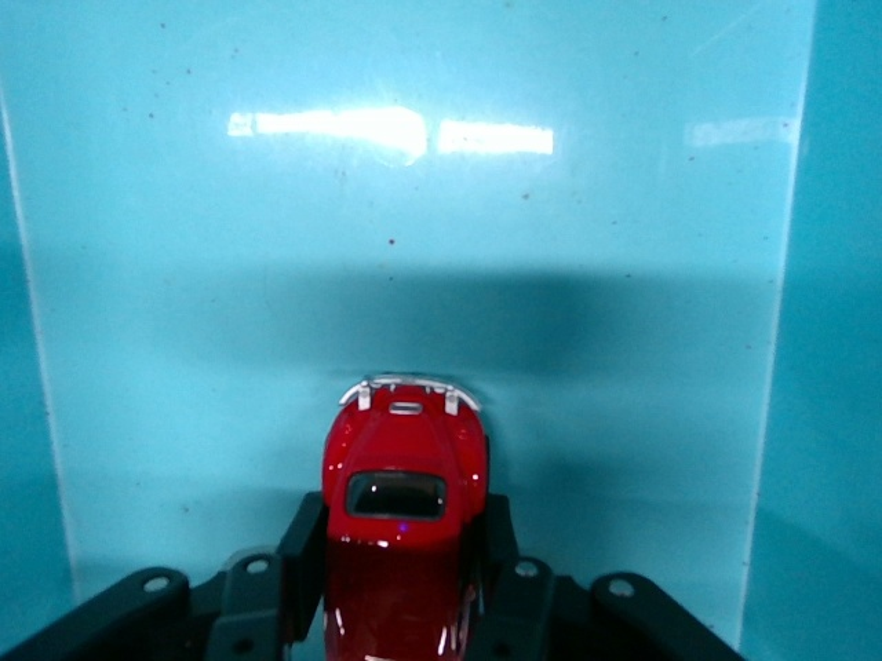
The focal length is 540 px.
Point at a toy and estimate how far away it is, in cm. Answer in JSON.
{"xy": [405, 450], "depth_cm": 13.3}
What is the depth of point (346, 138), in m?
0.146
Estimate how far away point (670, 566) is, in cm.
16.7
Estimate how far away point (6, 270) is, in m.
0.151
